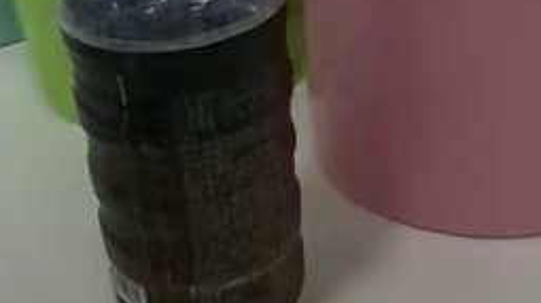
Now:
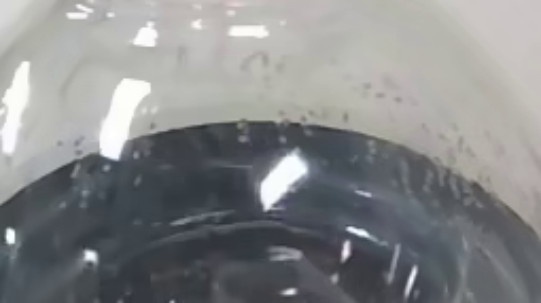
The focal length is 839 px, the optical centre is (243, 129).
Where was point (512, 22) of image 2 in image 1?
out of view
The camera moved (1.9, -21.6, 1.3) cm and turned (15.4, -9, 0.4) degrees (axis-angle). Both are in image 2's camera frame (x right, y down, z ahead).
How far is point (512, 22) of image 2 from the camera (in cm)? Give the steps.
In image 1: out of view, so can't triangulate
Estimated depth ~ 35.4 cm
